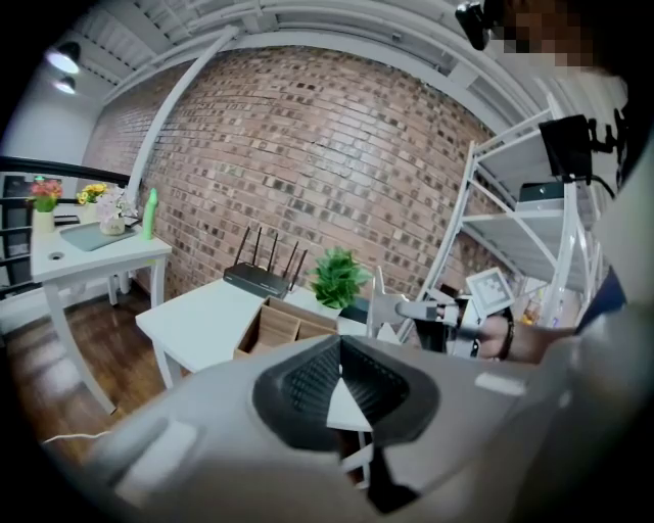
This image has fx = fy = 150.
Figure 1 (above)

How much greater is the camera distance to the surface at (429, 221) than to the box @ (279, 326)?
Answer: about 0.399m
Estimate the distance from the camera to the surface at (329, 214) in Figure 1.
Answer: about 0.736m
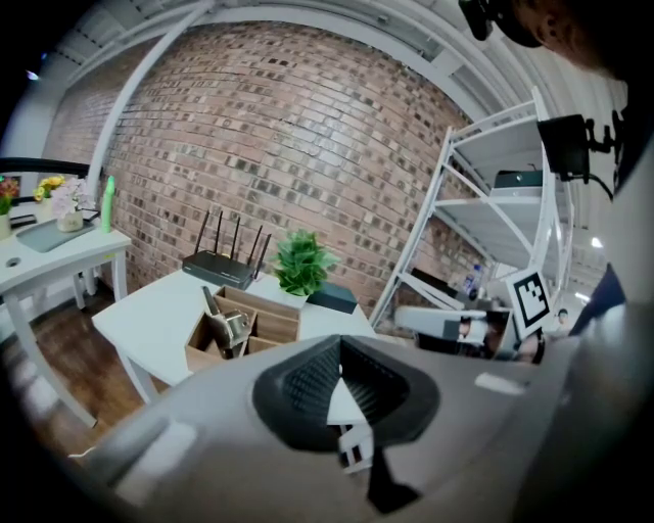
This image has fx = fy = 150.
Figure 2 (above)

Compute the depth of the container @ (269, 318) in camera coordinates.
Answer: about 0.301m
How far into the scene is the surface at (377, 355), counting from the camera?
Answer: about 0.077m
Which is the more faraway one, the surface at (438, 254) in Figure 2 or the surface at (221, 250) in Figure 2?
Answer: the surface at (438, 254) in Figure 2
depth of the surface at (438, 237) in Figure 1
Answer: about 0.742m
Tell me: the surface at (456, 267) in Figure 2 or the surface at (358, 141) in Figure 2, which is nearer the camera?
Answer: the surface at (358, 141) in Figure 2
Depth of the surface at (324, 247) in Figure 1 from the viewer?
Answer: about 0.760m
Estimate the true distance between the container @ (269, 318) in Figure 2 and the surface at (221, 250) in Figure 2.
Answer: about 0.573m
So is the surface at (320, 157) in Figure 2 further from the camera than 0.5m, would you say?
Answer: yes
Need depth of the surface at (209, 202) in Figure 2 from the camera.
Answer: about 0.599m
